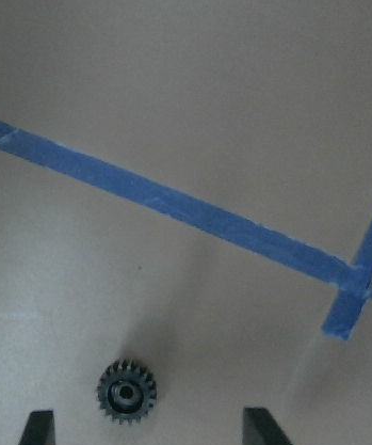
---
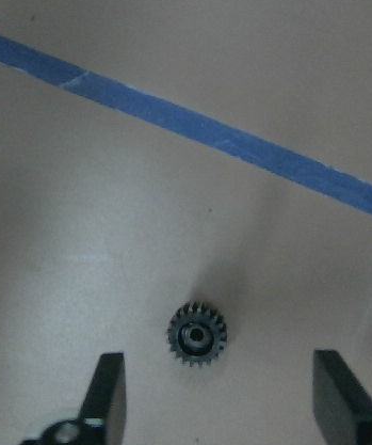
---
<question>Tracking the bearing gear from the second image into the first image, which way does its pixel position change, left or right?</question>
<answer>Left.</answer>
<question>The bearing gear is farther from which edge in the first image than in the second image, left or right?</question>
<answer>Right.</answer>
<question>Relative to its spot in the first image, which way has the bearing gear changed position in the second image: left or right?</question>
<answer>Right.</answer>
